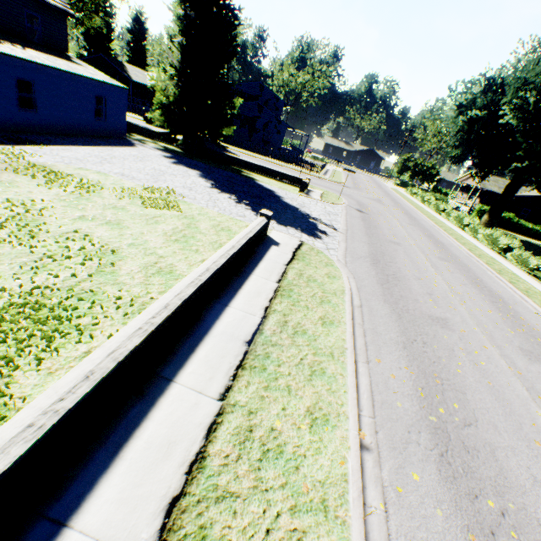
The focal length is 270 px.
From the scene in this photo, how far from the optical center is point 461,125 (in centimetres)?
2756

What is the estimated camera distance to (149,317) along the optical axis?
13.4 feet

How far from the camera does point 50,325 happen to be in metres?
4.42

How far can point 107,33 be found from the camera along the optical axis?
48375mm

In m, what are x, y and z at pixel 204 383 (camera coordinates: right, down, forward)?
(-1.03, 1.76, 4.21)

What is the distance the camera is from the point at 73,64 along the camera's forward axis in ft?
59.6

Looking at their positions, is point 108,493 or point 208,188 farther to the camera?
point 208,188

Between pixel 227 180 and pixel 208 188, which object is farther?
pixel 227 180

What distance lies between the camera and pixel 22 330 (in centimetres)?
426

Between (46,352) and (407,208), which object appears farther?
(407,208)

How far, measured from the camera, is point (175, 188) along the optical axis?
43.3 feet

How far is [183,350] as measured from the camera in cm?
466

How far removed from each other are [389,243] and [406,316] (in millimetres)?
8058

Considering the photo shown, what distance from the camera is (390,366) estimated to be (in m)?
5.95

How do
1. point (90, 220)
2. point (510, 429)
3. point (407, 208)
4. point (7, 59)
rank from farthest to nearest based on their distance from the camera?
point (407, 208) → point (7, 59) → point (90, 220) → point (510, 429)

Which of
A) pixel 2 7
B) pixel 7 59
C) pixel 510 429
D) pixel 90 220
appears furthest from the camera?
pixel 2 7

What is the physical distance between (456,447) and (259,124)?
147 feet

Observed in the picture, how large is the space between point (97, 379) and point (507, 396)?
8.11 metres

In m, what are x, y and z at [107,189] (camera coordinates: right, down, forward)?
(-6.40, -3.17, 10.63)

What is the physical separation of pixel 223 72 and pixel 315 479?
82.6ft

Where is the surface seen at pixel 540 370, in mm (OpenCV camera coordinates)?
(7484, 2776, 7496)

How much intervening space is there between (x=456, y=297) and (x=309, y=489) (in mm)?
10042

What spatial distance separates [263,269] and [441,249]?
14571mm
